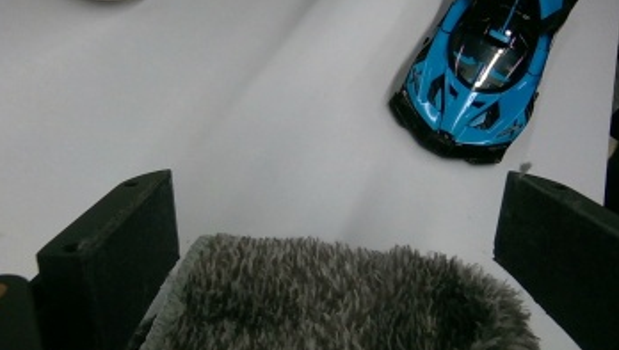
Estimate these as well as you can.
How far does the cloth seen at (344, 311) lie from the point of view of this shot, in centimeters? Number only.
11.8
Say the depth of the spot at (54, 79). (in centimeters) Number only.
20.4
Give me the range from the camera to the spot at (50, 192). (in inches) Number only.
7.0
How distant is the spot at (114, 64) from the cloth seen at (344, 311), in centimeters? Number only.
18.4
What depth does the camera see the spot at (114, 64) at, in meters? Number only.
0.212
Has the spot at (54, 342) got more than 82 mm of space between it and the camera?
Nope.
